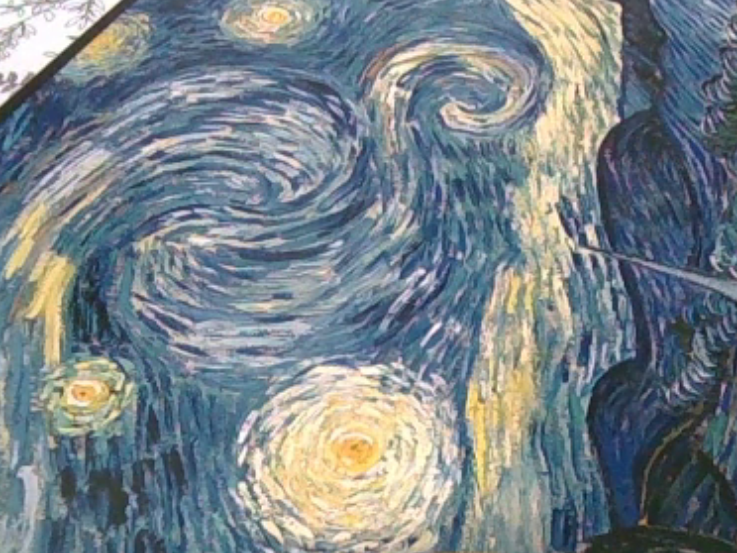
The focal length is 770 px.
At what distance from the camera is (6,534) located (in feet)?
0.330

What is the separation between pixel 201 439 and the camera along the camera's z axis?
108 millimetres

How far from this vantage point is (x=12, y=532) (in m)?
0.101

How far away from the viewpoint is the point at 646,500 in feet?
0.330

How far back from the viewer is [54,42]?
30.2 cm

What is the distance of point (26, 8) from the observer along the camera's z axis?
1.034 feet
